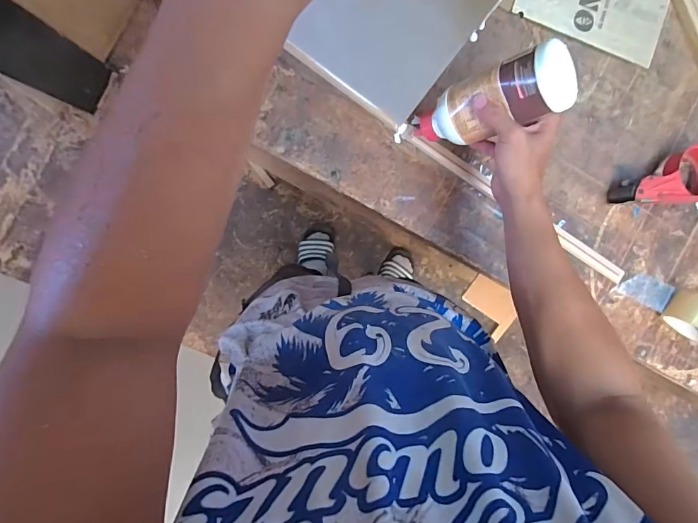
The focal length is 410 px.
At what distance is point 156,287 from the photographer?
22.1 cm

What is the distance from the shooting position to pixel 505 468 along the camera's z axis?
0.821ft

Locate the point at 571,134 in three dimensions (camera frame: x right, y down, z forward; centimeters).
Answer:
(33.7, -19.3, 58.3)

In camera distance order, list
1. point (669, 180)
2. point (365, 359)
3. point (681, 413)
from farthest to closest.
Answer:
point (681, 413), point (669, 180), point (365, 359)

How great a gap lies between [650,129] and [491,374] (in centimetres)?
51.1

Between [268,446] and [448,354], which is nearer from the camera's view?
[268,446]

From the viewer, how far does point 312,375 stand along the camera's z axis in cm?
36.3

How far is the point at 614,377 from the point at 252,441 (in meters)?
0.313

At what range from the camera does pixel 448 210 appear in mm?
586

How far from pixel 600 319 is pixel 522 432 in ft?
0.559

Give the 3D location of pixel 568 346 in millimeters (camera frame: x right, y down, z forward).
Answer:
(211, 82, 372)

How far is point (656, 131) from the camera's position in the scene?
0.585 metres

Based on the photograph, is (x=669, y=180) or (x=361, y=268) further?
(x=361, y=268)

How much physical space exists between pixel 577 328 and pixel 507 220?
139 mm

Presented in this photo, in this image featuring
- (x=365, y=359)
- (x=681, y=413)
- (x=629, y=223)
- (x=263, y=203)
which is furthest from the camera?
(x=681, y=413)

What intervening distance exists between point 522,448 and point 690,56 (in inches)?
26.58

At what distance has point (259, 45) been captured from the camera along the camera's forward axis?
0.174 metres

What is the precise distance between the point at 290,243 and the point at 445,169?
953 mm

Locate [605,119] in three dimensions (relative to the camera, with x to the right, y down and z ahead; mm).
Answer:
(389, -217, 579)

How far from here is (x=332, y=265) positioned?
1.463 meters

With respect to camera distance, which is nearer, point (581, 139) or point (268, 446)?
point (268, 446)

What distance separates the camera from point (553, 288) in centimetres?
38.8

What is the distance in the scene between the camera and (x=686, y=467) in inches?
11.04
